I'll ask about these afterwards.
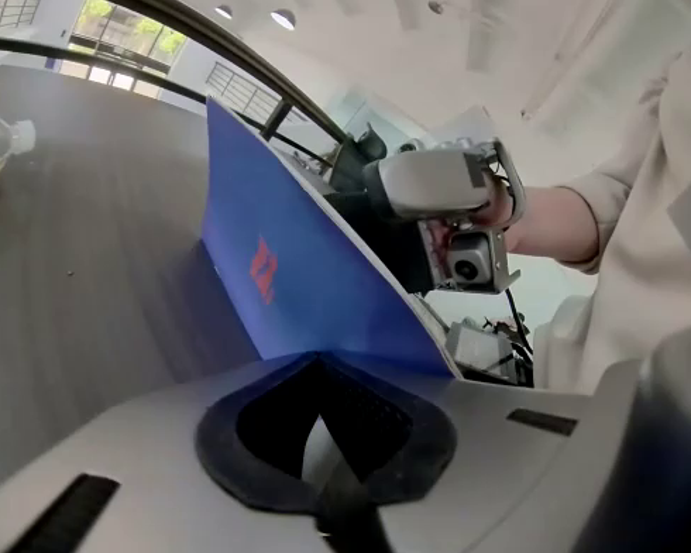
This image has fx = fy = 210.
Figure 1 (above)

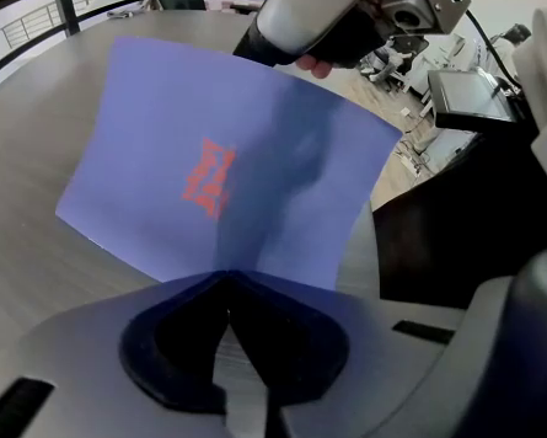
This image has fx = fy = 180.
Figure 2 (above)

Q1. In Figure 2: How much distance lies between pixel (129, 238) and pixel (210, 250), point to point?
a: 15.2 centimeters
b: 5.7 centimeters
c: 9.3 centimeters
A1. b: 5.7 centimeters

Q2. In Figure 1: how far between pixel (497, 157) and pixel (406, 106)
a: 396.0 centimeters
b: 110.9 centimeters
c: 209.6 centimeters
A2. a: 396.0 centimeters

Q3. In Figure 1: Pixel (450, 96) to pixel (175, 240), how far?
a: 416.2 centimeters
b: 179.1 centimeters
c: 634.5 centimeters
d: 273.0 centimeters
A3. a: 416.2 centimeters

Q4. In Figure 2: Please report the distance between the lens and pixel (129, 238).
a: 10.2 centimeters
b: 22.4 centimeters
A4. a: 10.2 centimeters

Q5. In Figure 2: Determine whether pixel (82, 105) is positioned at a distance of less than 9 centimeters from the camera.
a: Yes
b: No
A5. b: No

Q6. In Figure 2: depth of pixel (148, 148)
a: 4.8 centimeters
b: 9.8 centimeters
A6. b: 9.8 centimeters

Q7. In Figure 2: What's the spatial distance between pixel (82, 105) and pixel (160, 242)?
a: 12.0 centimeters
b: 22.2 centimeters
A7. b: 22.2 centimeters

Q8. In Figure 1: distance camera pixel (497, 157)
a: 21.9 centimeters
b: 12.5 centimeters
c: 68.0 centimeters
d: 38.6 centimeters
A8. b: 12.5 centimeters

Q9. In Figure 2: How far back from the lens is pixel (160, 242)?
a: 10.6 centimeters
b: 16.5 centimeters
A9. a: 10.6 centimeters

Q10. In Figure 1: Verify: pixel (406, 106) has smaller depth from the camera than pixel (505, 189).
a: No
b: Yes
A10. a: No

